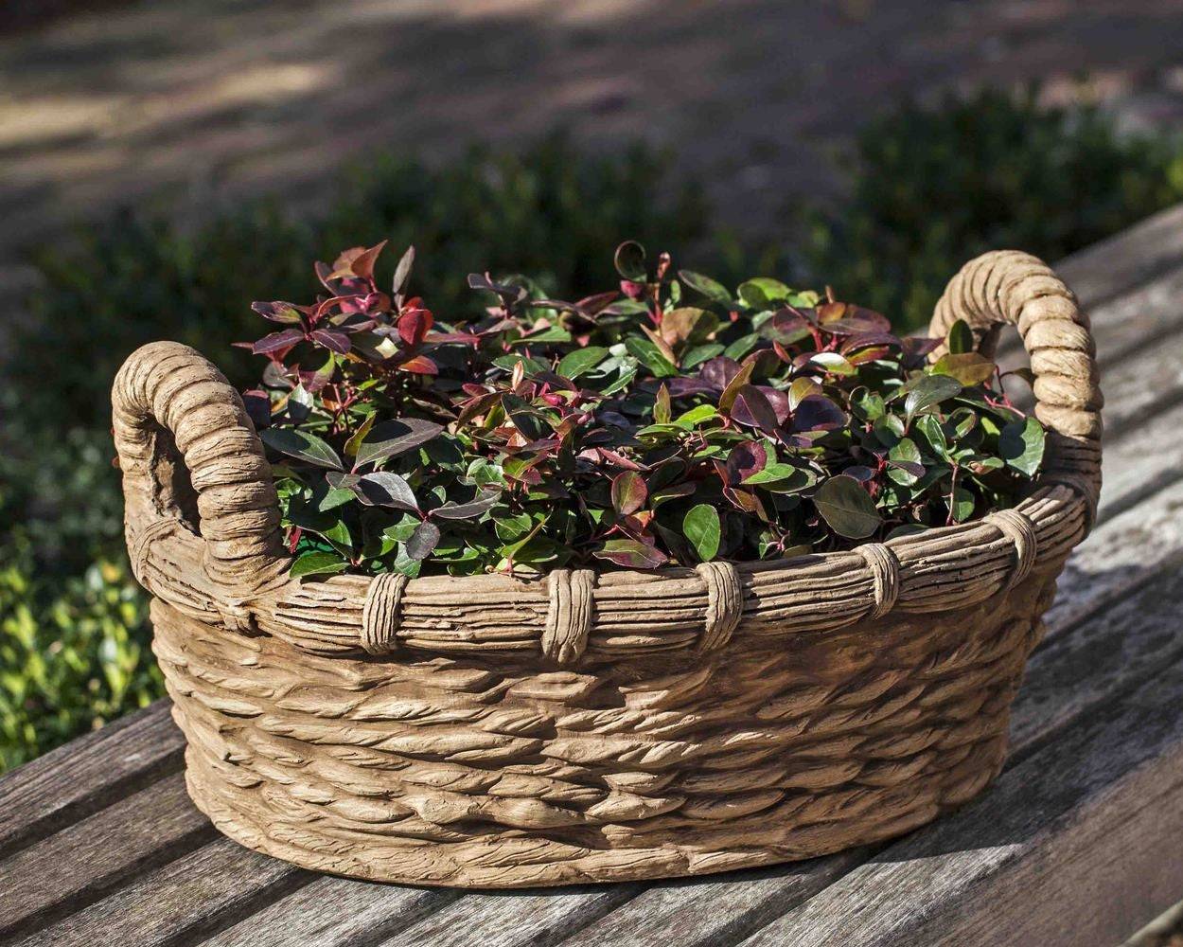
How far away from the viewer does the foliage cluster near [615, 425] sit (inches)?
40.0 inches.
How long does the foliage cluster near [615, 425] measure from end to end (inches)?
14.0 inches.
